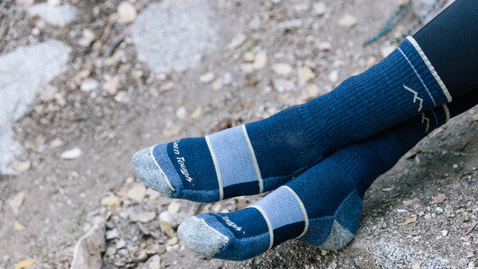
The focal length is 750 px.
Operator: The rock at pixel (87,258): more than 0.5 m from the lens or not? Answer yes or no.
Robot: Yes.
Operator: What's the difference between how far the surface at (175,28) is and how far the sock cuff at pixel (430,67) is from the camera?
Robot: The surface at (175,28) is farther by 0.56 m.
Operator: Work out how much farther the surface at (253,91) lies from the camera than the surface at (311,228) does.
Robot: It's 0.40 m deeper.
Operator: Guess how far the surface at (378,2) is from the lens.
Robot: 1.46 m.
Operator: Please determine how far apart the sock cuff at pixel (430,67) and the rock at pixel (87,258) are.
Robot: It comes to 0.58 m.
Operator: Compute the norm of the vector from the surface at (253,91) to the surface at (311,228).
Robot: It comes to 0.47 m.
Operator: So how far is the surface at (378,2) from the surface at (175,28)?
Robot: The distance is about 0.41 m.
